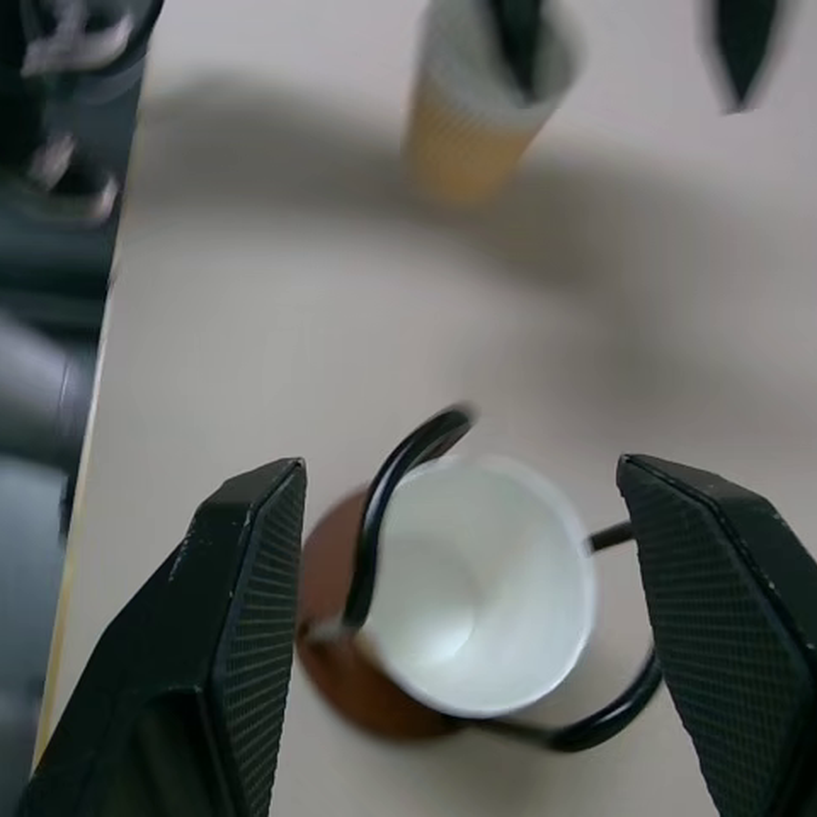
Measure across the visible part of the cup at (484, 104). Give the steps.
Real size ≈ 6.3 cm
Edge pixels: (412, 94), (550, 114)
Size in the image = √((550 - 412)² + (114 - 94)²) = 139 px
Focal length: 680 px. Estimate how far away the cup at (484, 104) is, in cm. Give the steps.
Distance from the camera = focal length · real size / size in the image = 680 · 6.3 / 139 = 30.8 cm
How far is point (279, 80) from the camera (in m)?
0.369
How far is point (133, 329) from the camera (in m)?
0.302
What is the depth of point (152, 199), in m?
0.328
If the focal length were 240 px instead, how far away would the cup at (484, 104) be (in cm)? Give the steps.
Distance from the camera = focal length · real size / size in the image = 240 · 6.3 / 139 = 10.9 cm
